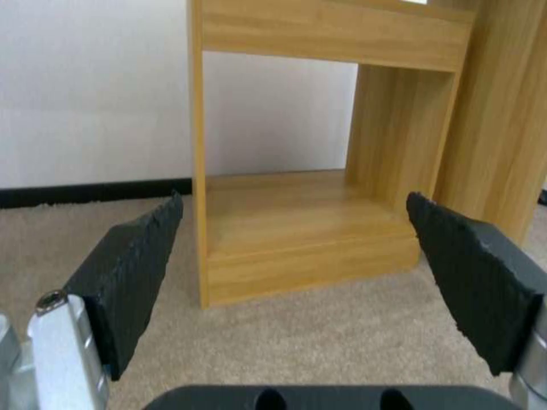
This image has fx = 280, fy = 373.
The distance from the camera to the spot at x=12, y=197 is 82.9 cm.
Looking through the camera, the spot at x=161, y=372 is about 45.7 cm away.
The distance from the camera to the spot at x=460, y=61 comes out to 55.8 cm.
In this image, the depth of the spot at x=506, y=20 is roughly 55.4 cm.
